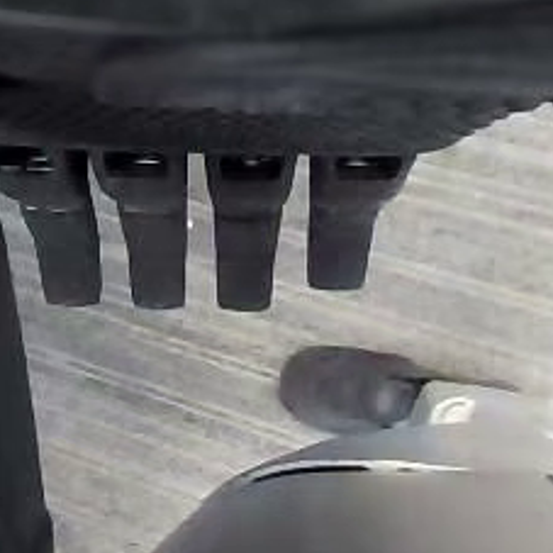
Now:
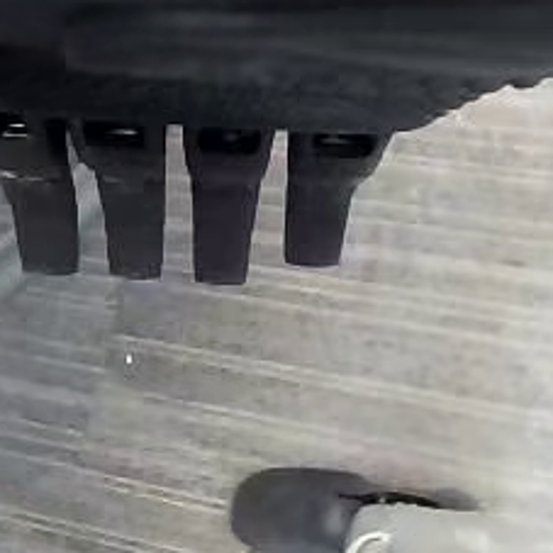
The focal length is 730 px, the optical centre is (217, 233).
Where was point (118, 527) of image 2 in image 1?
[167, 384]
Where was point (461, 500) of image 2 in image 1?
[511, 390]
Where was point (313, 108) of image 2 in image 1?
on the gripper
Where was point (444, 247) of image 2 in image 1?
[529, 140]
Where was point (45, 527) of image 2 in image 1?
[96, 376]
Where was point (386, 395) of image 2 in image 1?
[447, 285]
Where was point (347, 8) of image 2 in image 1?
on the gripper
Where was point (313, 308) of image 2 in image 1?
hidden
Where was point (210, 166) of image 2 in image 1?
moved
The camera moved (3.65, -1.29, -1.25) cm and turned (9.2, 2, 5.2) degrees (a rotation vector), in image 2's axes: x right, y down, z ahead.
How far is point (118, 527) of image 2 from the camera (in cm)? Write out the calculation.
Match in image 1: (167, 384)
Lens distortion: small
Corrected for the turn = (167, 384) rotated by (-9.2, -2, -5.2) degrees = (158, 517)
Parallax in x = 158 - 118 = 40 px
Pixels from centre = 158 - 217 = -59 px
Depth = (focal length * move right - pixels from centre * move ahead) / parallax = (730 * 3.65 - (-59) * (-1.25)) / 40 = (2664.5 - 73.75) / 40 = 2590.75 / 40 = 64.8 cm
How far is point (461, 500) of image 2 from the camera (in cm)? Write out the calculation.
Match in image 1: (511, 390)
Lens distortion: small
Corrected for the turn = (511, 390) rotated by (-9.2, -2, -5.2) degrees = (513, 487)
Parallax in x = 513 - 461 = 52 px
Pixels from centre = 513 - 217 = 296 px
Depth = (focal length * move right - pixels from centre * move ahead) / parallax = (730 * 3.65 - 296 * (-1.25)) / 52 = (2664.5 - (-370)) / 52 = 3034.5 / 52 = 58.4 cm
